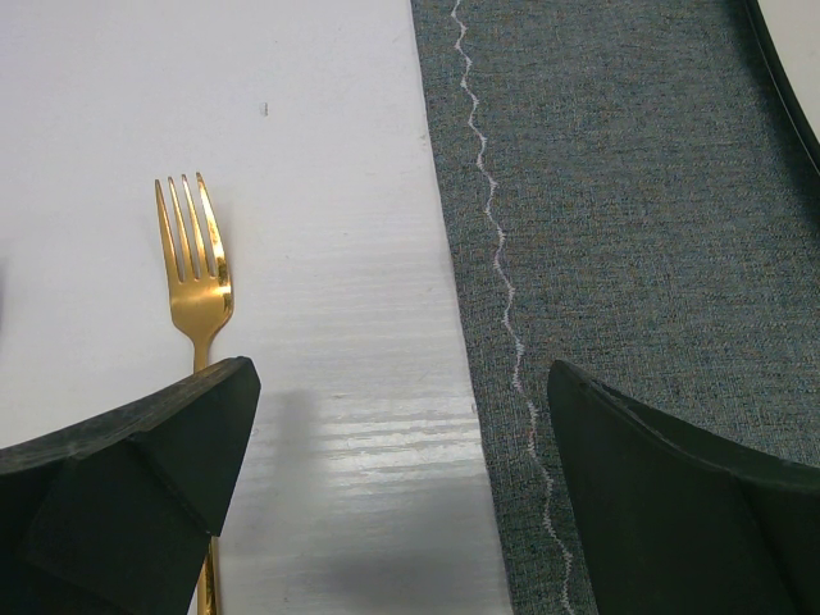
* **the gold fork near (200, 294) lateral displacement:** left by 3.1 inches
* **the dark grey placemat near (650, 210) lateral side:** right
